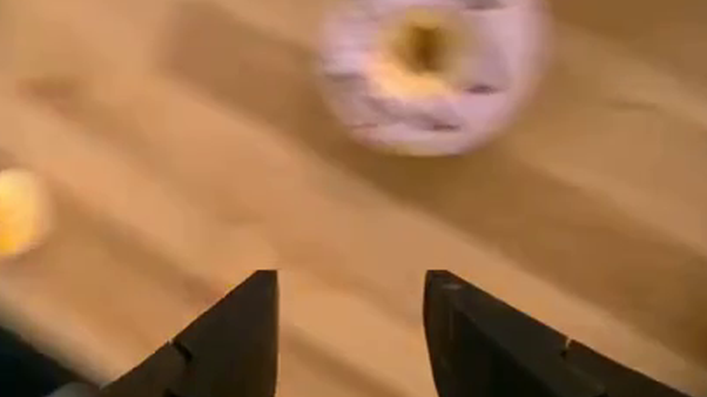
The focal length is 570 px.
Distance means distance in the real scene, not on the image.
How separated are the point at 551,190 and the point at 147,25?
0.198 m

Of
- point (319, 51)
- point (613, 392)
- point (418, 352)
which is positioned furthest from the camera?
point (418, 352)

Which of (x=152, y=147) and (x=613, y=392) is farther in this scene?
(x=152, y=147)

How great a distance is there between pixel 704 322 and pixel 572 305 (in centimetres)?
5.2

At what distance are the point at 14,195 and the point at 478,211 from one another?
0.242 meters

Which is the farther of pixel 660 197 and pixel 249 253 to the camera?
pixel 249 253

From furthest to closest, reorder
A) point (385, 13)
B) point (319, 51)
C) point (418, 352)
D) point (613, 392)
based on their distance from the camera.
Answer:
point (418, 352), point (319, 51), point (385, 13), point (613, 392)

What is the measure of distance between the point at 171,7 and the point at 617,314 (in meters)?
0.243

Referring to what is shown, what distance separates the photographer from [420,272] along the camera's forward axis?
0.874ft

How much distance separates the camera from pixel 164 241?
28.6cm

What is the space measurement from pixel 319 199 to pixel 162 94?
0.091 meters

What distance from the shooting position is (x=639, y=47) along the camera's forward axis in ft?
0.746

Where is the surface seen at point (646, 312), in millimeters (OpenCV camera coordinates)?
(126, 49, 254)

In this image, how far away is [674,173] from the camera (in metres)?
0.238

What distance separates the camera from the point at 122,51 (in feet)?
0.862

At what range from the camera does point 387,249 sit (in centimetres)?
26.6

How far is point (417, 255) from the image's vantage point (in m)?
0.265

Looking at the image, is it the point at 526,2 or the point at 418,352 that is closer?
the point at 526,2

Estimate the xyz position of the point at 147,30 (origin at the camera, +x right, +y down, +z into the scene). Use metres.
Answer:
(-0.098, -0.080, 0.258)

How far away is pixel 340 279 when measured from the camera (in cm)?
27.4

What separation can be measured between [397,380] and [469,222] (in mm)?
89

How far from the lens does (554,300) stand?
0.852ft

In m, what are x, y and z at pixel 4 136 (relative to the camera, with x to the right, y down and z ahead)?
(-0.189, -0.033, 0.286)
